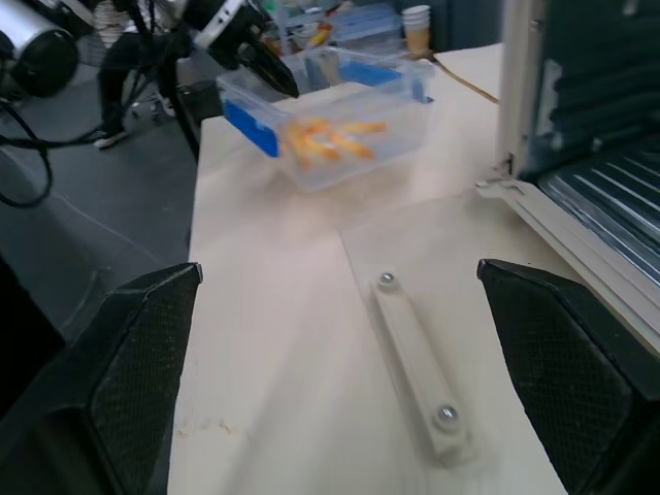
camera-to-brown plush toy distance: no brown plush toy visible
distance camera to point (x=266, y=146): 415 mm
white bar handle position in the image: (x=413, y=376)
